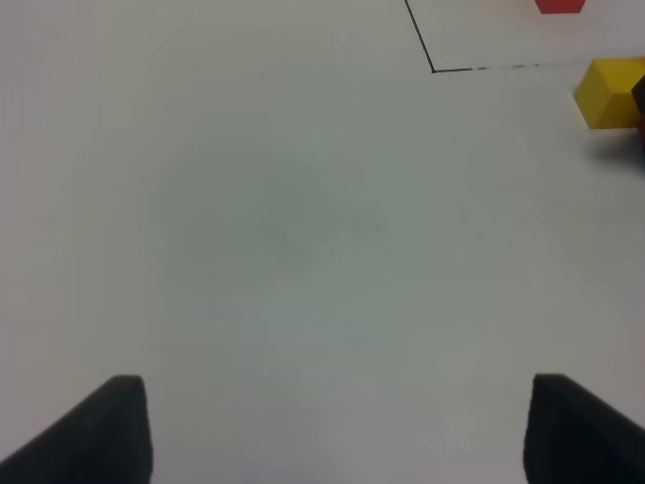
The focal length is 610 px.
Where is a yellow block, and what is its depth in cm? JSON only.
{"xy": [606, 101], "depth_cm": 47.2}
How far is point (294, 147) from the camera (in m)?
0.46
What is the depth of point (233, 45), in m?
0.52
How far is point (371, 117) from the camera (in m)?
0.48
